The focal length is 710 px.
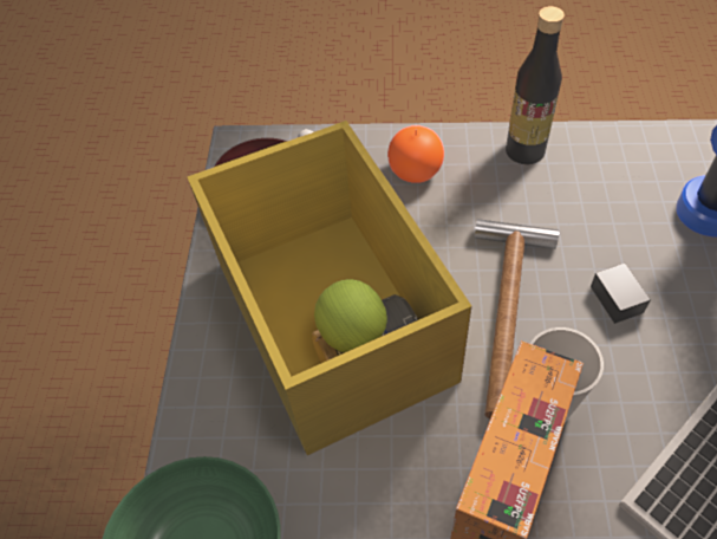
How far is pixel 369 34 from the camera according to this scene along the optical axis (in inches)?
101.64

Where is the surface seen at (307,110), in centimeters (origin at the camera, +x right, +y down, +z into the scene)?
(-16.7, -52.5, 236.4)

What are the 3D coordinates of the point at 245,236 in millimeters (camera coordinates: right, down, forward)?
(-146, -42, 924)

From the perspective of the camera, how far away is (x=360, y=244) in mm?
961

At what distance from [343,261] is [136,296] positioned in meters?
1.179

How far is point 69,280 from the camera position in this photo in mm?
2008

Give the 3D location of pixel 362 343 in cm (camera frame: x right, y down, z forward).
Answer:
(0.4, 7.7, 73.2)

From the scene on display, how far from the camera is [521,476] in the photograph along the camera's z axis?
56.5 centimetres

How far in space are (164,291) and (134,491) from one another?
1279mm

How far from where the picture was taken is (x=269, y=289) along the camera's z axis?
92.6 cm

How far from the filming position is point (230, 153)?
1.036 meters

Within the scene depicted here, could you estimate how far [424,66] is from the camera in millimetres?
2465

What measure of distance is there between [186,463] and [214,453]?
0.177 feet

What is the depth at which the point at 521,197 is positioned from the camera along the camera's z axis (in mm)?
997

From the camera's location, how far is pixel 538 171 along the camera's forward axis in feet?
3.362

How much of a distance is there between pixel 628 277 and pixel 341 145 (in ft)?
1.296

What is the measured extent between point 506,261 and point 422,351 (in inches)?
9.53
